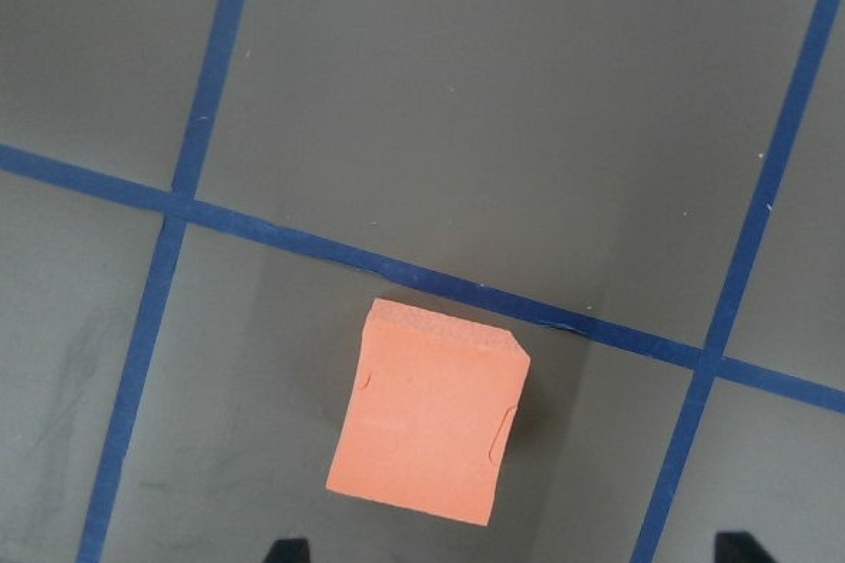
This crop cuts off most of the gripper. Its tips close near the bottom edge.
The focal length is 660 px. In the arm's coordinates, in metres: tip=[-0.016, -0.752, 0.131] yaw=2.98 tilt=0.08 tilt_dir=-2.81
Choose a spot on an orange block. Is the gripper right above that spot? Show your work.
Orange block: pixel (438, 378)
Going straight down, the gripper lands at: (480, 467)
Gap right in the image ≈ -0.014 m
Gap up in the image ≈ 0.032 m
Image right, in the arm's axes = (cos(yaw), sin(yaw)) = (cos(2.98), sin(2.98)) = (-0.987, 0.161)
Image up, in the arm's axes = (-sin(yaw), cos(yaw)) = (-0.161, -0.987)
Move = gap right × image right + gap up × image up = -0.014 × (-0.987, 0.161) + 0.032 × (-0.161, -0.987) = (0.009, -0.034) m
Goal = tip + move = (-0.016, -0.752) + (0.009, -0.034) = (-0.007, -0.786) m
Length of the move = √(0.009² + (-0.034)²) = 0.035 m
Lined up (within 0.02 m)? 0.035 ≥ 0.02, so no
